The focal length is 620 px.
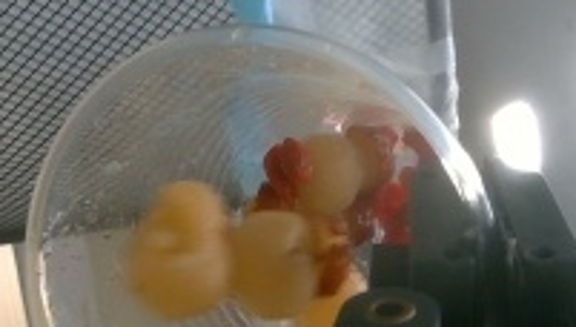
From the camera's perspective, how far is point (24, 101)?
229 mm

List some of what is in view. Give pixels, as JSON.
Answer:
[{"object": "clear glass bowl", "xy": [236, 253]}]

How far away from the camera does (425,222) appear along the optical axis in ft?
0.287

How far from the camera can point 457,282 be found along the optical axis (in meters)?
0.077

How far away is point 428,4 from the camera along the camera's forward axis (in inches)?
7.79

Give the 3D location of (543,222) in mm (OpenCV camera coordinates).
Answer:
(35, 8, 82)

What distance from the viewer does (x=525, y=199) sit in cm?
8.9

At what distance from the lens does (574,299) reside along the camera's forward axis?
0.070m

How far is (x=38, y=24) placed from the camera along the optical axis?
21.6 cm

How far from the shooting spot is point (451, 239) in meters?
0.082

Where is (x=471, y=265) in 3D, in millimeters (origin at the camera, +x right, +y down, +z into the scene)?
(24, 13, 78)
